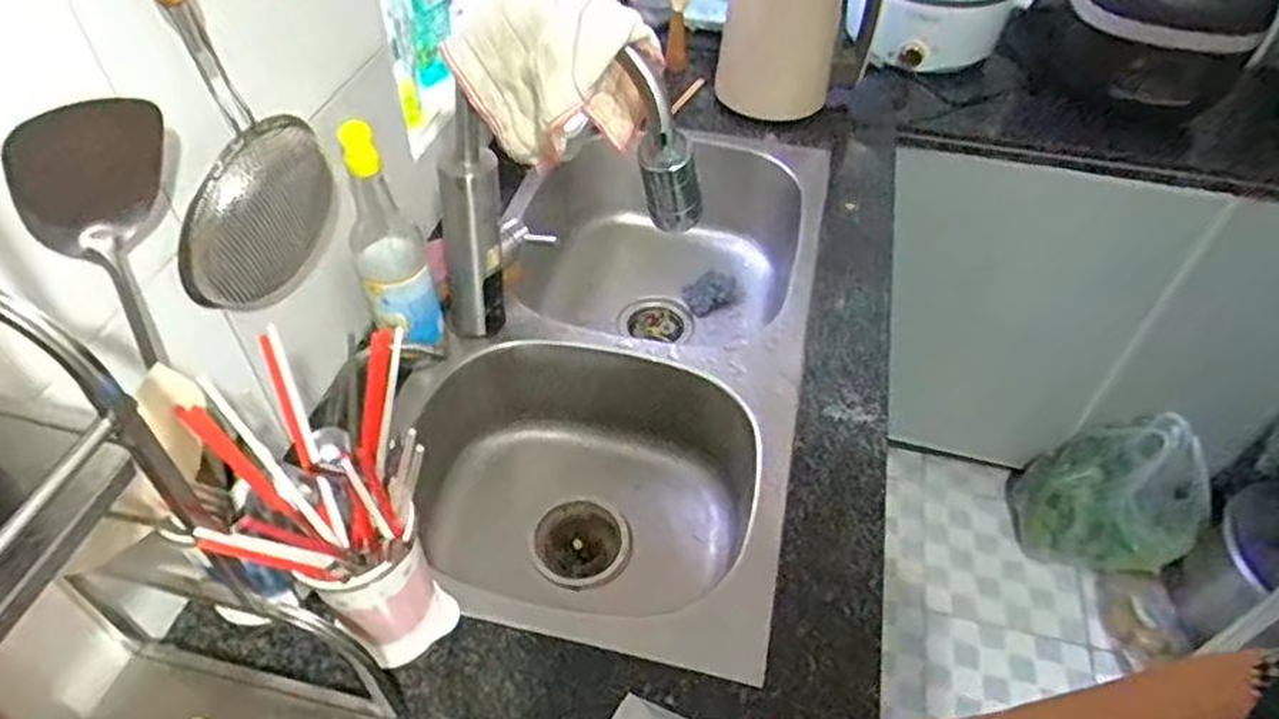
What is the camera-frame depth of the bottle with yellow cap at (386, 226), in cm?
76.5
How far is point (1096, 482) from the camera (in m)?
1.58
